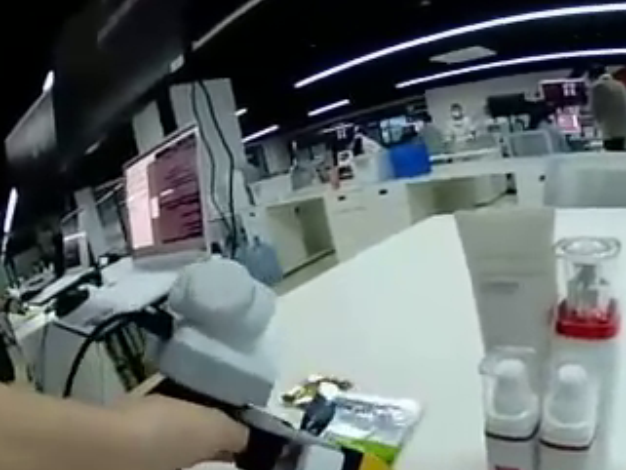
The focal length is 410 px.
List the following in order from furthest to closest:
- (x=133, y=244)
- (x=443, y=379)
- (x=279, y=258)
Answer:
1. (x=279, y=258)
2. (x=133, y=244)
3. (x=443, y=379)

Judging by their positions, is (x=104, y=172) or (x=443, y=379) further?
(x=104, y=172)

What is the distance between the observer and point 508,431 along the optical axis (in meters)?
0.172

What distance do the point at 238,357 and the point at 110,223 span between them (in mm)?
4976

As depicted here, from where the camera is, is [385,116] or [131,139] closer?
[131,139]

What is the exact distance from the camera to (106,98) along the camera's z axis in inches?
26.25

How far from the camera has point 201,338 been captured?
0.209 meters

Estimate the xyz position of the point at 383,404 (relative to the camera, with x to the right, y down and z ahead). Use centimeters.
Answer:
(6.5, 16.3, 36.7)

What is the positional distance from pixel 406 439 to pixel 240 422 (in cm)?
16.6

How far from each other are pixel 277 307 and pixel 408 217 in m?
2.169

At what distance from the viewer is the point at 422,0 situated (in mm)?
3847

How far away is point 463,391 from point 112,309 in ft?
1.780

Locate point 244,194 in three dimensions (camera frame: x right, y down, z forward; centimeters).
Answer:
(-69.4, -42.6, 411.4)

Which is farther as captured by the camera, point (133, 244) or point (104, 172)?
point (104, 172)

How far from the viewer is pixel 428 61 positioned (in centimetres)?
523.1

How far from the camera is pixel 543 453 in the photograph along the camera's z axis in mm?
159

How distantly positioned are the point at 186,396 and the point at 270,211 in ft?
12.361

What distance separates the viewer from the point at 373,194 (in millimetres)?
2981

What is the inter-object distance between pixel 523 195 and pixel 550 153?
1214mm

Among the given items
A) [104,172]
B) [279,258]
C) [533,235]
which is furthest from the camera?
[104,172]

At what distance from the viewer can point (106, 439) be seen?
0.151 metres

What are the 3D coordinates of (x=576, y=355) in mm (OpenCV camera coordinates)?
(140, 61, 179)

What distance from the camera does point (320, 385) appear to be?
0.440 m
